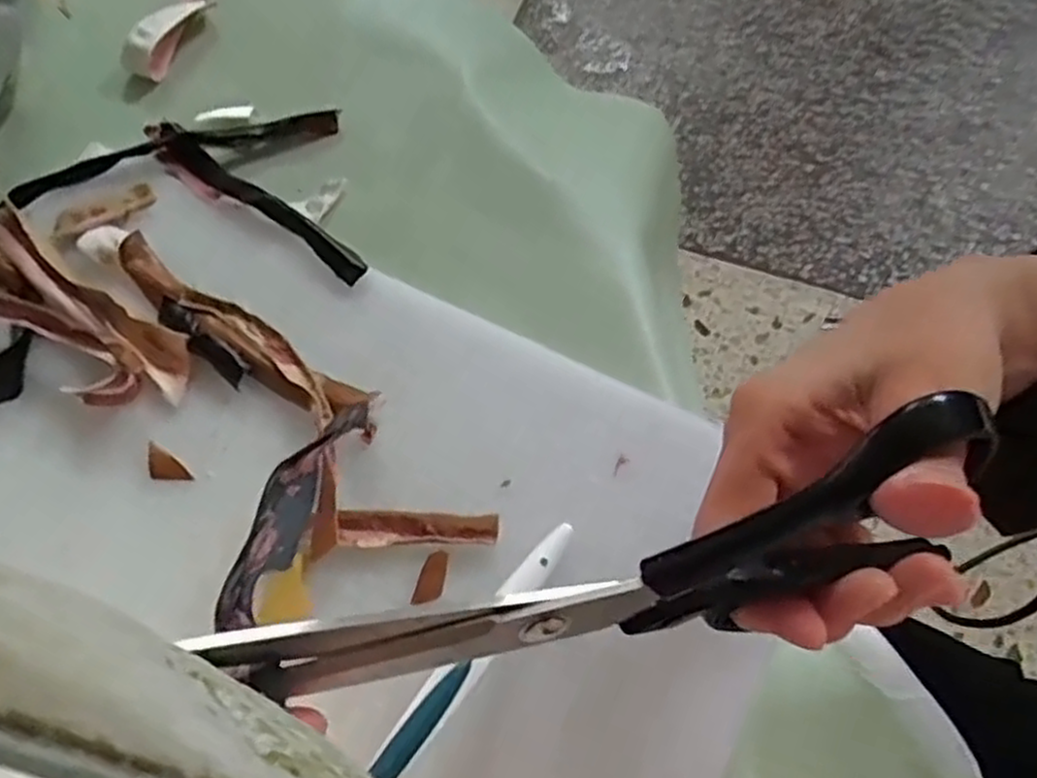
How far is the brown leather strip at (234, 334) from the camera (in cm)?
32.2
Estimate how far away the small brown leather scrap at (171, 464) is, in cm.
30.8
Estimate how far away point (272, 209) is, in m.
0.342
